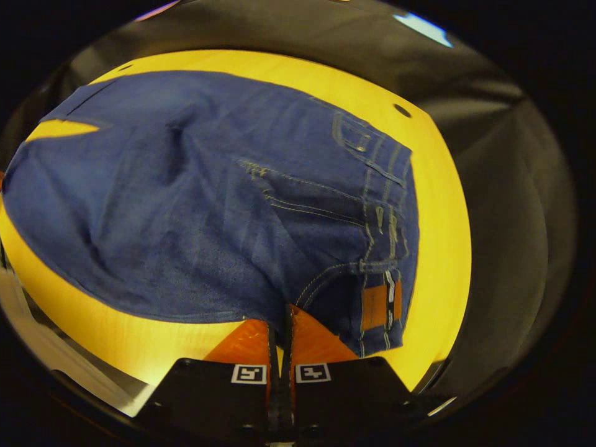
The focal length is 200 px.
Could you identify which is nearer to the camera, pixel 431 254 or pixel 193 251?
pixel 193 251

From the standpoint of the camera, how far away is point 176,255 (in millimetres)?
125

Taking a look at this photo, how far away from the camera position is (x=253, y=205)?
155mm

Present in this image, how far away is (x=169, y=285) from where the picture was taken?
11.7 cm

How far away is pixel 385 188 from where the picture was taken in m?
0.207

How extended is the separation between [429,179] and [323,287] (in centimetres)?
27.4

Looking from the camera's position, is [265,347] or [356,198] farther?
[356,198]

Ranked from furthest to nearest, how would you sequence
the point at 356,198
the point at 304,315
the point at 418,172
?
the point at 418,172 → the point at 356,198 → the point at 304,315

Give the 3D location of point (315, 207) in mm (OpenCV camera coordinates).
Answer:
(15, -15, 167)

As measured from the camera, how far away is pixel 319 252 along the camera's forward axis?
0.515 feet

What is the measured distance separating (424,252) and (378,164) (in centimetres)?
13.5

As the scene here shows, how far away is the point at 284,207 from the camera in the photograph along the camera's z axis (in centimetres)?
16.1

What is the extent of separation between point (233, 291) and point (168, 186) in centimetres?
11.0

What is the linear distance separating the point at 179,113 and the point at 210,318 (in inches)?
9.56

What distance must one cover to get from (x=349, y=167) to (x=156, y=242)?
0.651ft

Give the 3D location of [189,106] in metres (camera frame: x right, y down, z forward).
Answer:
(-0.125, -0.163, 0.174)

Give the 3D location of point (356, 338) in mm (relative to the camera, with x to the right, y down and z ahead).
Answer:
(52, 110, 139)

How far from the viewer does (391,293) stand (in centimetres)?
16.0

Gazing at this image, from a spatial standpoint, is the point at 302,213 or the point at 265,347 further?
the point at 302,213

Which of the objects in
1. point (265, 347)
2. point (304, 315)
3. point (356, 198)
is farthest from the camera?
point (356, 198)

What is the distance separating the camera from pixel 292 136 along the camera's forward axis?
19.5cm

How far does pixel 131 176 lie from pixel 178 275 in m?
0.113

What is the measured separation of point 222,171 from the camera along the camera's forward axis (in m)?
0.159
